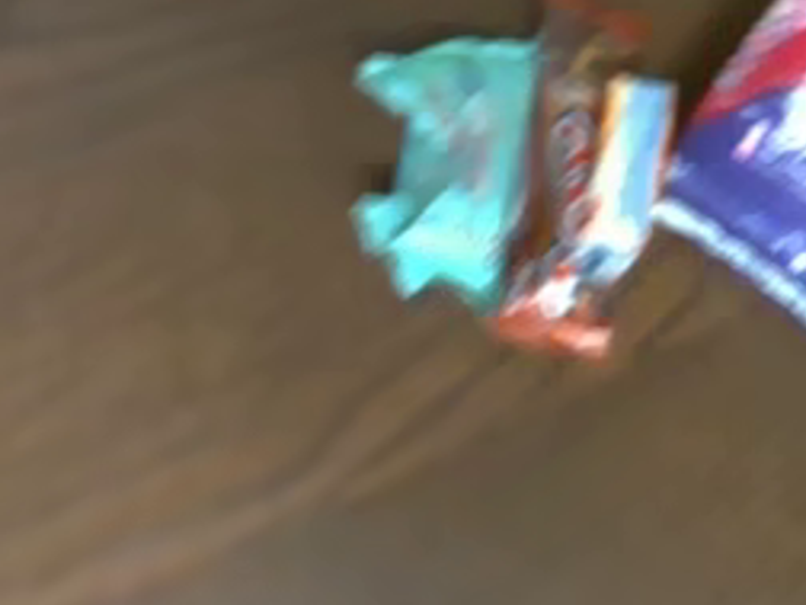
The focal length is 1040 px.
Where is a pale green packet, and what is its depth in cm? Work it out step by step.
Location: (452, 88)
Opposite edges: (432, 280), (448, 44)
Apparent size = sqrt((448 - 432)^2 + (280 - 44)^2) = 237 px
Actual size ≈ 10.5 cm
Depth = focal length * actual size / apparent size = 1040 * 10.5 / 237 = 46.1 cm
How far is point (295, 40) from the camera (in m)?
0.476
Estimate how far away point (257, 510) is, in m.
0.436
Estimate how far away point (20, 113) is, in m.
0.459
